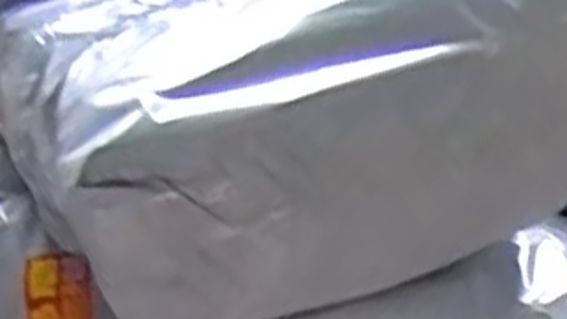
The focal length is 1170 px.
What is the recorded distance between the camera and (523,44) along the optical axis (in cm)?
67.0

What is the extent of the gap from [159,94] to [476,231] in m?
0.21

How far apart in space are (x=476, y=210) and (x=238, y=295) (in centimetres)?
15.6

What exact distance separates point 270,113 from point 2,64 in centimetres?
46.5

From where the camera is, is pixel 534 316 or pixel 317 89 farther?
pixel 534 316

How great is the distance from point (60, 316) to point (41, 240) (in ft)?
0.22

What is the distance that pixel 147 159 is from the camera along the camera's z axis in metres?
0.62

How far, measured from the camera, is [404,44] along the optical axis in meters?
0.66

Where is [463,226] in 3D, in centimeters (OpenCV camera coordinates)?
(10.9, 4.0, 70.0)

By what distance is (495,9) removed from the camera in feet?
2.22

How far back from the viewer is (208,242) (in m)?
0.62

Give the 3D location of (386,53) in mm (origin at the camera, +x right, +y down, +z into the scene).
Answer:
(58, -60, 657)

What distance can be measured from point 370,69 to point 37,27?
40.0 centimetres

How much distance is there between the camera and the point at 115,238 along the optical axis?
626 millimetres

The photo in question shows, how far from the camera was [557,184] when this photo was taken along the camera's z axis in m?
0.70

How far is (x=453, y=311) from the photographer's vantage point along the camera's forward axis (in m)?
0.71

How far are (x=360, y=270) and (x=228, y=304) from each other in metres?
0.08

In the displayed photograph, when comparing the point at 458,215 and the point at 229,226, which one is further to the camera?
the point at 458,215

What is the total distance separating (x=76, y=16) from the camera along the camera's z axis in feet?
3.11

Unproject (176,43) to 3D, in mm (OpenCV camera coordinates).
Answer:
(-62, -68, 691)

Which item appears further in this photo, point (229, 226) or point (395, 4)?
point (395, 4)
